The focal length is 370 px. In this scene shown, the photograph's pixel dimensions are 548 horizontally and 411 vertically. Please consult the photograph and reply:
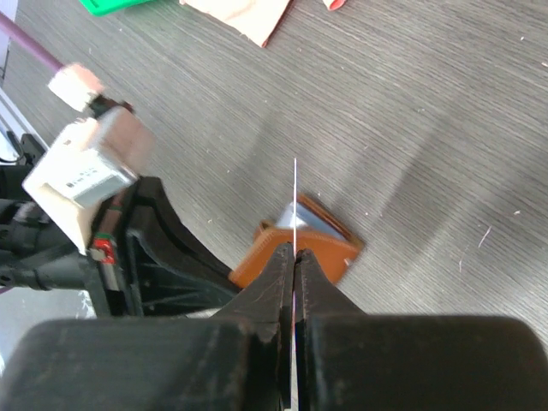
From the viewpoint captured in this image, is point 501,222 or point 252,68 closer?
point 501,222

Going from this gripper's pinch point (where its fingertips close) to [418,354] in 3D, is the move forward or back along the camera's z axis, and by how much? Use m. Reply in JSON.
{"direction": "back", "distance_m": 0.118}

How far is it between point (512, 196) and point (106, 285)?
10.24 inches

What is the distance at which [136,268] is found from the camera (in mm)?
236

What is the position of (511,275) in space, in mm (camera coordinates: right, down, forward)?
(155, 45, 227)

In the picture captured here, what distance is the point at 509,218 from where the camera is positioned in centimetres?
22.6

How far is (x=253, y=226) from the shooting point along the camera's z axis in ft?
1.16

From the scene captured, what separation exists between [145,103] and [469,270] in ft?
1.24

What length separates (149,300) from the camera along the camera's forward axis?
0.859ft

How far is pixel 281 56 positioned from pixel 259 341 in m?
0.32

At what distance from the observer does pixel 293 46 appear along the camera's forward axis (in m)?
0.31

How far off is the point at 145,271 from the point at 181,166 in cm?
18.5

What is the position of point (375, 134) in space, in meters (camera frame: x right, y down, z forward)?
(0.077, -0.054, 0.276)

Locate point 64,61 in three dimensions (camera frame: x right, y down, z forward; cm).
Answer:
(-28.8, -20.0, 53.5)

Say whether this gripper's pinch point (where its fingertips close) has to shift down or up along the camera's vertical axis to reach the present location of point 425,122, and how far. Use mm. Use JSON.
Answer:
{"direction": "up", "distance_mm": 79}

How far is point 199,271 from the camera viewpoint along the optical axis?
0.868 ft

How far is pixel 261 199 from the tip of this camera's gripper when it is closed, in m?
0.20

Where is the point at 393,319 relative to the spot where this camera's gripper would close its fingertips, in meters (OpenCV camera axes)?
(0.002, -0.009, -0.116)

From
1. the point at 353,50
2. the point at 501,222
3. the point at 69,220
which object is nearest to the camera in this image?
the point at 69,220

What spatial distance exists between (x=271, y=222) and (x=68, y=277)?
165mm

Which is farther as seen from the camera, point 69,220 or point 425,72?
point 425,72

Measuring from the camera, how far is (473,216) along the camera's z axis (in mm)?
239

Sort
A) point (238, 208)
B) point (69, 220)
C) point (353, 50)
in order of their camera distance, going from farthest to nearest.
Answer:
point (238, 208), point (353, 50), point (69, 220)

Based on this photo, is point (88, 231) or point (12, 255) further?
point (12, 255)

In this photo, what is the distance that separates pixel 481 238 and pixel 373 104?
12.3 cm

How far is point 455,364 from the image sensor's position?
30 mm

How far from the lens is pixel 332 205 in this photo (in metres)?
0.30
